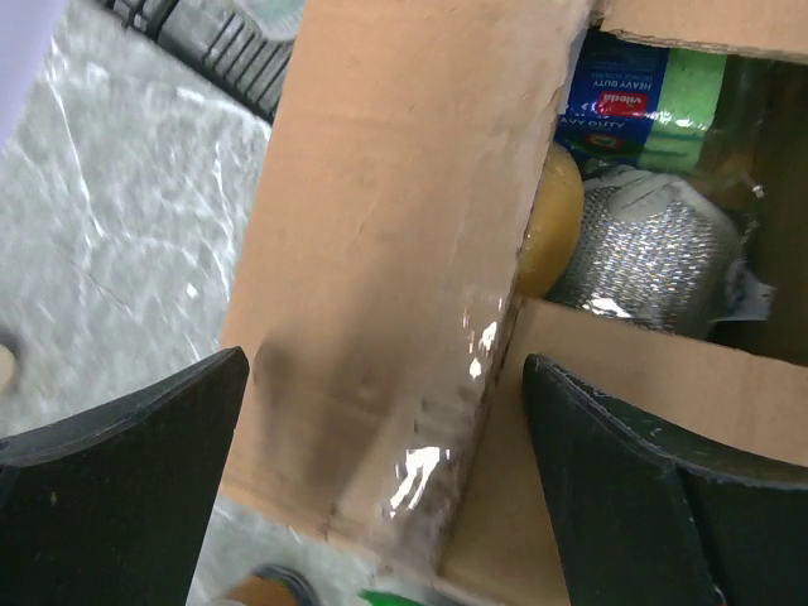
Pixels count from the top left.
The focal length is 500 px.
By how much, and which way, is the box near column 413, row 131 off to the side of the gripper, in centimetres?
0.9 centimeters to the right
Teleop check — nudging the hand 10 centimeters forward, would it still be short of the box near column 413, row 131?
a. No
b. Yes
a. No
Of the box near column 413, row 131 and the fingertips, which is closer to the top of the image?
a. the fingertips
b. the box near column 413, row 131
b. the box near column 413, row 131
